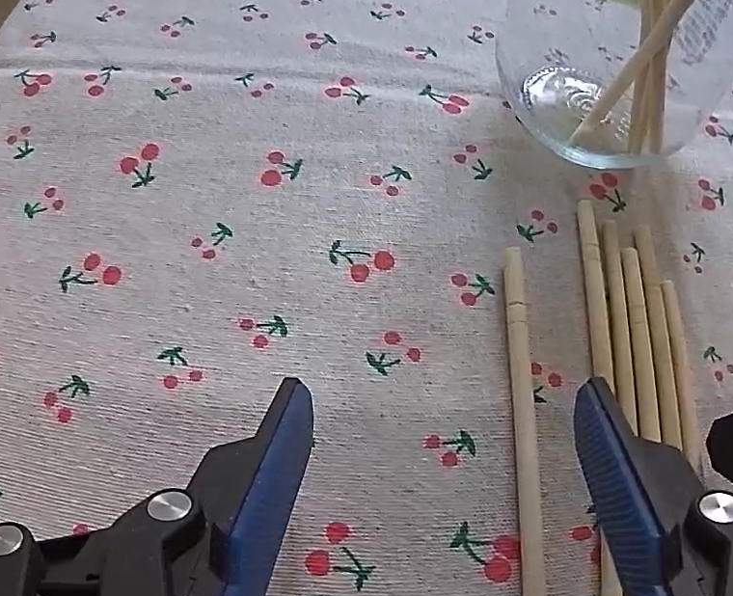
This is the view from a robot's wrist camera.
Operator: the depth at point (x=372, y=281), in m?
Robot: 0.17 m
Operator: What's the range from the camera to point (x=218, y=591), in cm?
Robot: 7 cm
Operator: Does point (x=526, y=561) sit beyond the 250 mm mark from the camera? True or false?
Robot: false
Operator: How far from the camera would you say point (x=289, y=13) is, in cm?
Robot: 23 cm
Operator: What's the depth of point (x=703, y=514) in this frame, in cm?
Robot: 7 cm
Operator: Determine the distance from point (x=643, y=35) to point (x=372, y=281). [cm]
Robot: 11 cm
